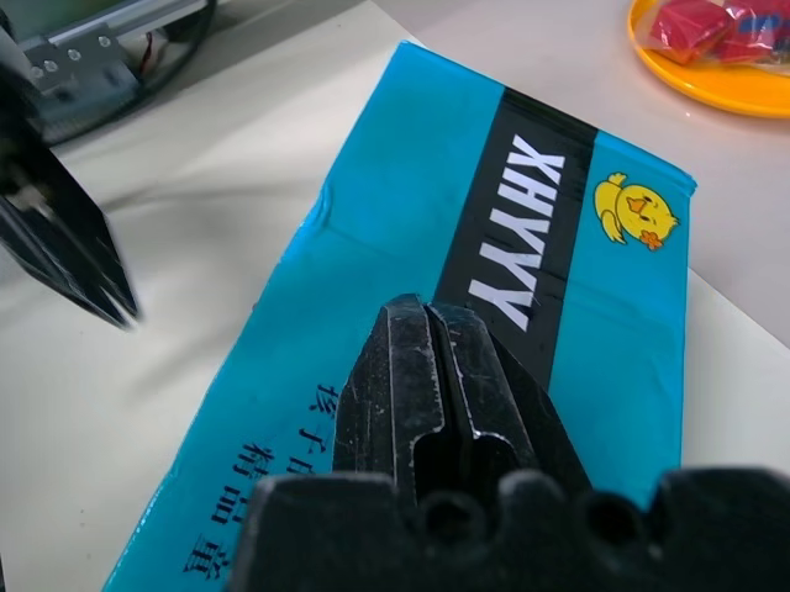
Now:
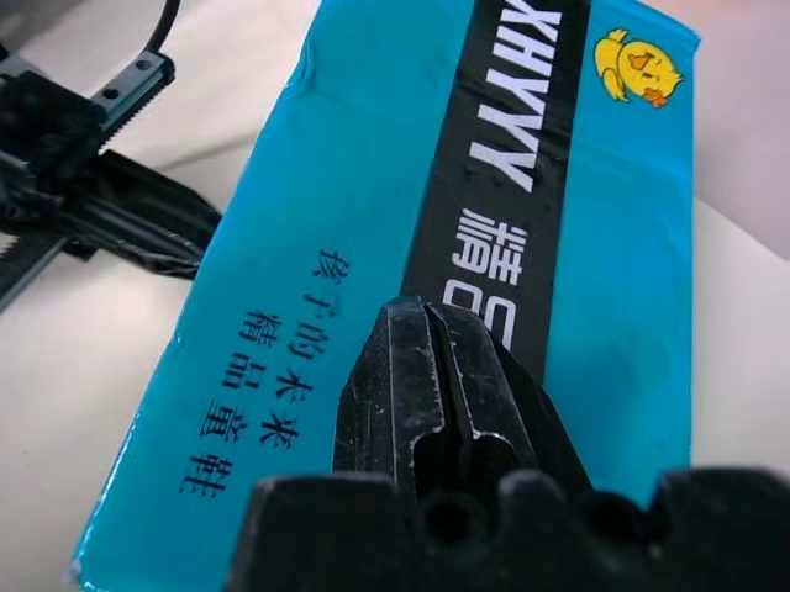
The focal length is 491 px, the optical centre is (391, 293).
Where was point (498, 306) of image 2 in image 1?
hidden
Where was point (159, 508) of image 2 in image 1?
out of view
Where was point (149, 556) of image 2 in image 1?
out of view
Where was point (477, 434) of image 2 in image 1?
on the gripper
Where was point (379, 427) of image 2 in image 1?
on the gripper
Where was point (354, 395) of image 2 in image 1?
on the gripper
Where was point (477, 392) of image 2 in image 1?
on the gripper
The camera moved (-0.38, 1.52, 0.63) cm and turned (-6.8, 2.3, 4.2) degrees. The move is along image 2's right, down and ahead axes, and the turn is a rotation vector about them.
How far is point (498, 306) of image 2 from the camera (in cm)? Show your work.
Match in image 1: hidden, so can't triangulate
Depth by eye ≈ 10.8 cm
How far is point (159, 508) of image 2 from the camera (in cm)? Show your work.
Match in image 1: out of view, so can't triangulate
Depth by eye ≈ 8.0 cm
